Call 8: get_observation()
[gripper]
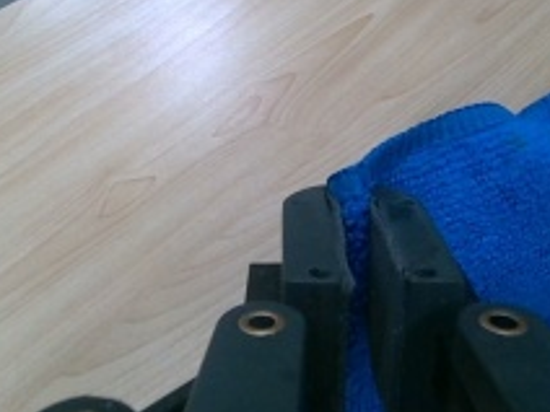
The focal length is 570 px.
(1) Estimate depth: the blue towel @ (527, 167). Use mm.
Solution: around 121 millimeters
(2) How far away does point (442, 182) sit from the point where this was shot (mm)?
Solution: around 108 millimeters
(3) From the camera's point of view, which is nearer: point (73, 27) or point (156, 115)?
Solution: point (156, 115)
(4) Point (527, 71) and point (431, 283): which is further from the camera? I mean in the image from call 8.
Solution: point (527, 71)
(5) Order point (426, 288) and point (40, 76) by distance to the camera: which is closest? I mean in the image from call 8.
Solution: point (426, 288)
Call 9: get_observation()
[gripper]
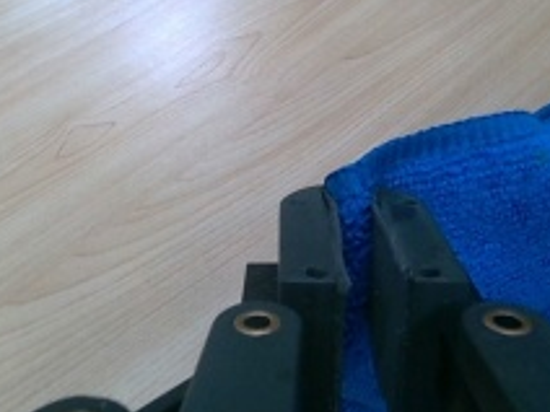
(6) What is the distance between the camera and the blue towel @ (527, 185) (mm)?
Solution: around 114 millimeters
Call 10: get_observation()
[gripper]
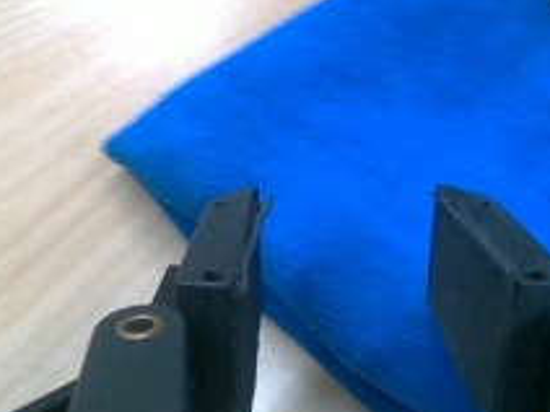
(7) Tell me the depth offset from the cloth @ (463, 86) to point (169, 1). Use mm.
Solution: around 56 millimeters
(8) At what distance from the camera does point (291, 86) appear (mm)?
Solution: around 177 millimeters
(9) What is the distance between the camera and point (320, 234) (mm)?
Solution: around 144 millimeters
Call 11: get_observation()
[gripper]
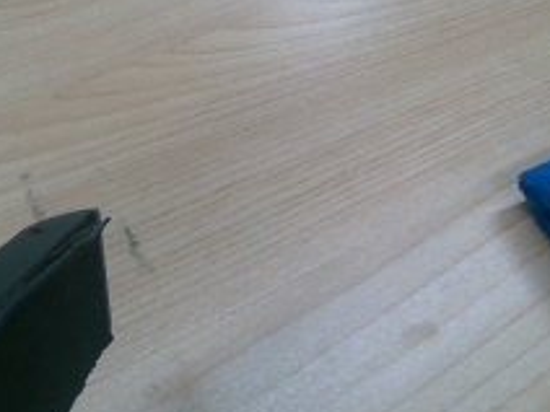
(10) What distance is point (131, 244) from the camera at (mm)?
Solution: around 156 millimeters
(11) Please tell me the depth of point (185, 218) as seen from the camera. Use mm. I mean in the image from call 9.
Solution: around 238 millimeters
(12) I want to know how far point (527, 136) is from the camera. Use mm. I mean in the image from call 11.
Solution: around 174 millimeters
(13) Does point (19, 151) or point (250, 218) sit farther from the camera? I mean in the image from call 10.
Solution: point (19, 151)
